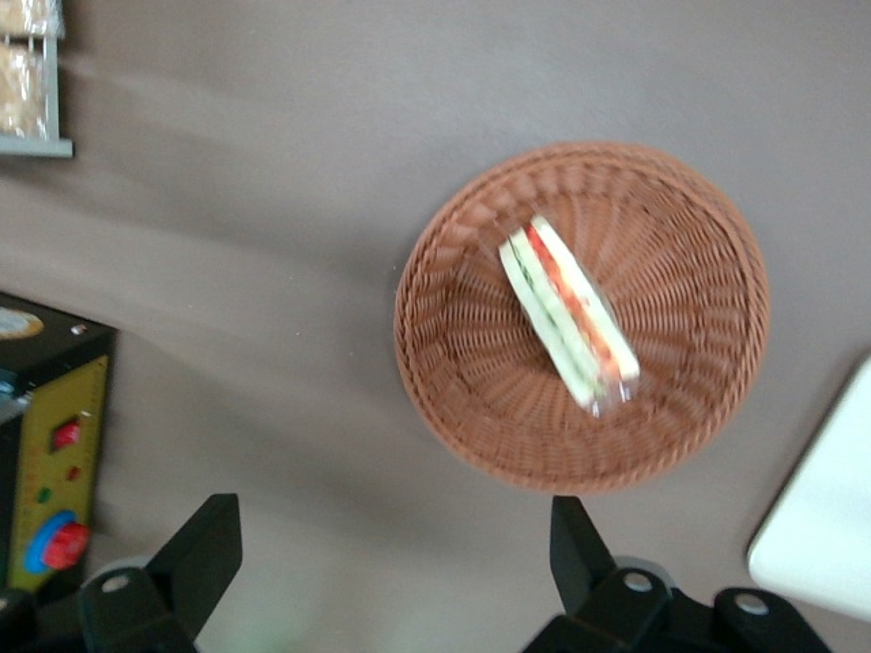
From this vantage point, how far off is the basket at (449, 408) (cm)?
47.0 cm

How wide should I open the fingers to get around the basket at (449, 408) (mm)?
291 mm

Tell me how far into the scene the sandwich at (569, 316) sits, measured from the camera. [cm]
37.9 cm

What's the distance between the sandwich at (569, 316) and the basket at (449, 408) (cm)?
14.7 cm

